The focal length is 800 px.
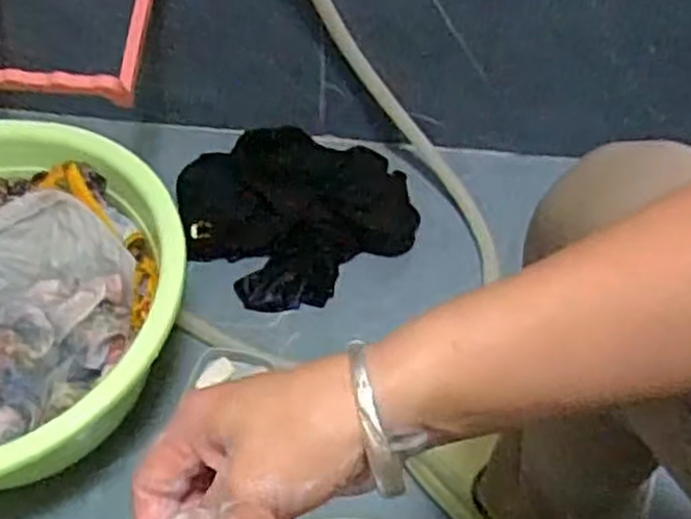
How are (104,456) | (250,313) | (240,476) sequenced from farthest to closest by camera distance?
(250,313) > (104,456) > (240,476)

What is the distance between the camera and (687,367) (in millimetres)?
315

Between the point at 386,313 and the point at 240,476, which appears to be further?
the point at 386,313

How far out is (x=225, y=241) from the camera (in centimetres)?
92.9

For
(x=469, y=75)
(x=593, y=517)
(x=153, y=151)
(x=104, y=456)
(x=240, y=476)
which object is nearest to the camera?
(x=240, y=476)

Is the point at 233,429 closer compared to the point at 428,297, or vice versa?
the point at 233,429

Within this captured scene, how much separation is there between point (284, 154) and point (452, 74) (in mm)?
224

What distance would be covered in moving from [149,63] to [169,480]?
77.5 cm

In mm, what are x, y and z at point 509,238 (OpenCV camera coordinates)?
(192, -25, 964)

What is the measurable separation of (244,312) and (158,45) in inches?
13.86

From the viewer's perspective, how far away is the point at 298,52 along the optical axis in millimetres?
978

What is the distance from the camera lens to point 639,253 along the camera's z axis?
31.3 cm

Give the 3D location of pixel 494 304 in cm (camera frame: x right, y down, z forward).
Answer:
(5.7, 1.8, 31.3)

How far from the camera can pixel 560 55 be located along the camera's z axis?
37.62 inches

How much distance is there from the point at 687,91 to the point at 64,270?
28.74 inches

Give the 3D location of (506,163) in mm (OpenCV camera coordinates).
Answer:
(204, -122, 1047)

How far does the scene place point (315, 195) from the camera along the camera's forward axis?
0.960 metres

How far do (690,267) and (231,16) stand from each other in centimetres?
74.2

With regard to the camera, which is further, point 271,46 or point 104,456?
point 271,46

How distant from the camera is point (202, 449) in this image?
31.1cm

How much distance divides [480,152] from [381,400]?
0.794 meters

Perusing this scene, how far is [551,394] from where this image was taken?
31.1 centimetres

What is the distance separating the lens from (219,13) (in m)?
0.938
